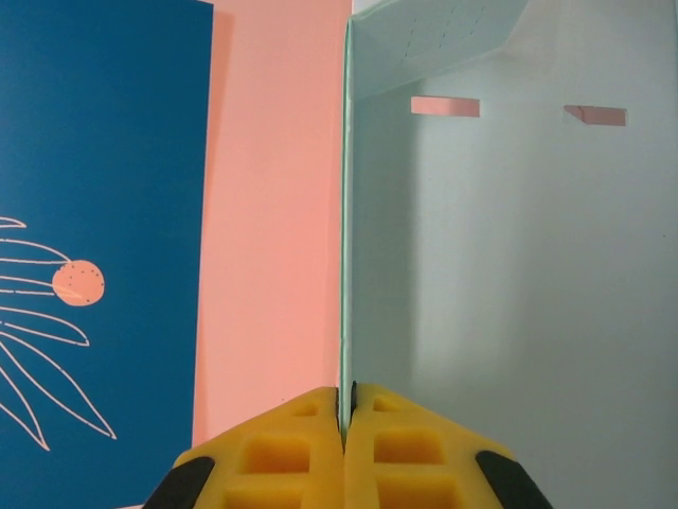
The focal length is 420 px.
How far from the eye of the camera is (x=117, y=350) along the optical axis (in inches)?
13.25

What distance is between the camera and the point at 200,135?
341 millimetres

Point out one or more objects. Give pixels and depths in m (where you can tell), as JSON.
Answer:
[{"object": "paper box", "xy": [509, 297]}, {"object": "blue wall panel", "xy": [95, 159], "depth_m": 0.317}]

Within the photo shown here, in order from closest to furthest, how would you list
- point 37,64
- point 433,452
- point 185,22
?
1. point 433,452
2. point 37,64
3. point 185,22

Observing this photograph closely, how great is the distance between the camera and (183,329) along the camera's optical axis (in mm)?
353

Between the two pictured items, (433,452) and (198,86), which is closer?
(433,452)

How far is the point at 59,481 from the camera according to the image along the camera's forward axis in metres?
0.33

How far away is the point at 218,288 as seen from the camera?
0.36 metres

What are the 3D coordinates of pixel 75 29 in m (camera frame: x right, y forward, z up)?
(-0.194, 0.303, 0.165)

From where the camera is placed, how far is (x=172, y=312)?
348 millimetres

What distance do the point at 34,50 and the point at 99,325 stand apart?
20.7 centimetres

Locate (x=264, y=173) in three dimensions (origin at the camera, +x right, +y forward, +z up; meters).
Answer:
(-0.065, 0.361, 0.070)

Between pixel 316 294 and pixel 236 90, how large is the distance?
0.19 meters

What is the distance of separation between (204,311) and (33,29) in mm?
242

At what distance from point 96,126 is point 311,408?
321mm

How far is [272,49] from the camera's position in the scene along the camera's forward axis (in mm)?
352

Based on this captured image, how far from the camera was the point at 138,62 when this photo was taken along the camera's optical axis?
31.9 centimetres

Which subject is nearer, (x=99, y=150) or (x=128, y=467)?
(x=99, y=150)
